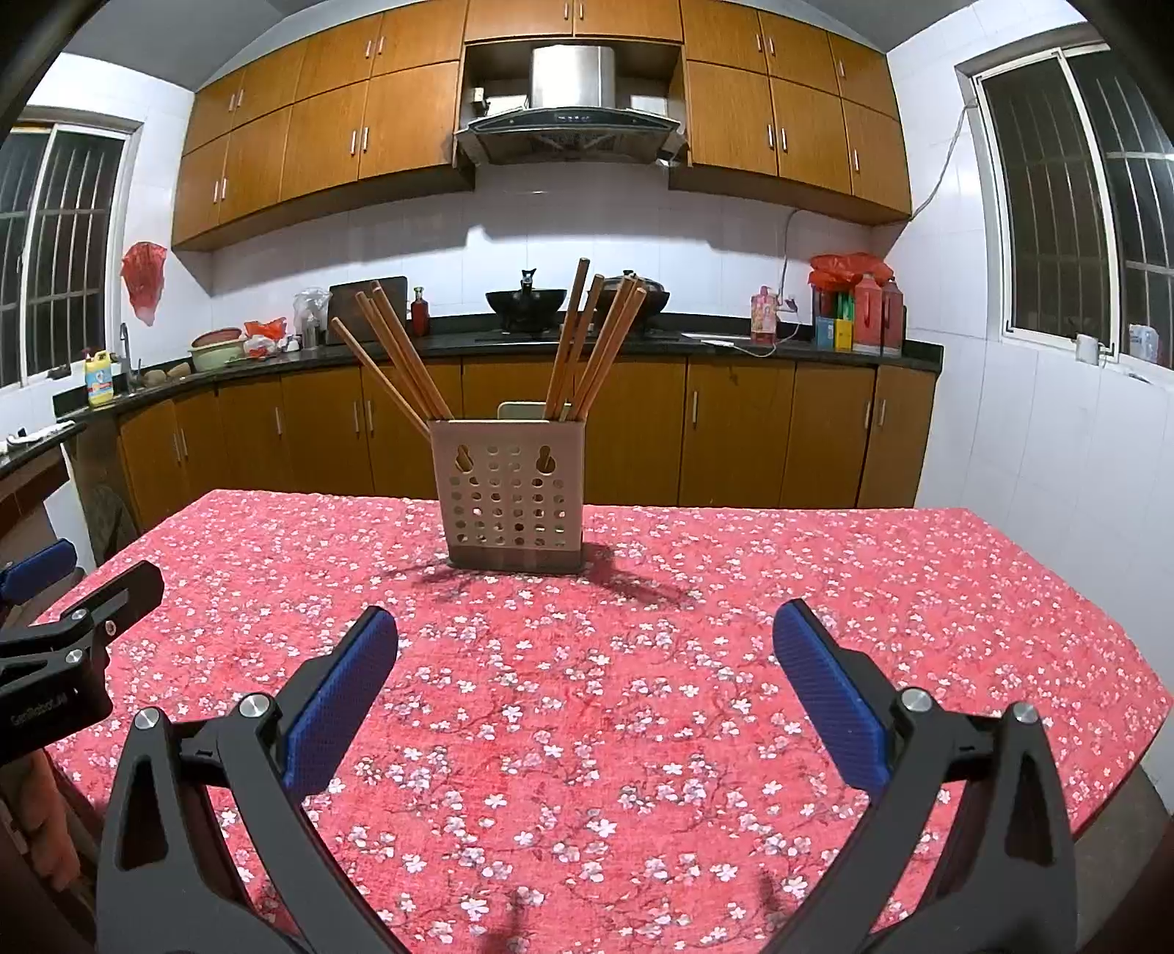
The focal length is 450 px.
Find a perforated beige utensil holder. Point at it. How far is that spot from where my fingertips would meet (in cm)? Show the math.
Where the fingertips would meet: at (589, 601), depth ≈ 12.9 cm
Perforated beige utensil holder: at (507, 478), depth ≈ 37.6 cm
Forward = object depth − fingertip depth = 37.6 − 12.9 = 24.7 cm
Right of the fingertips ≈ -6.7 cm
Down from the fingertips ≈ -3.5 cm
Distance = √(forward² + right² + down²) = √(24.7² + (-6.7)² + (-3.5)²) = 25.8 cm
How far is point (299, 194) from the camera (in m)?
1.349
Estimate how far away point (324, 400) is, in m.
1.451
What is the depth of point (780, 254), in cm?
184.4
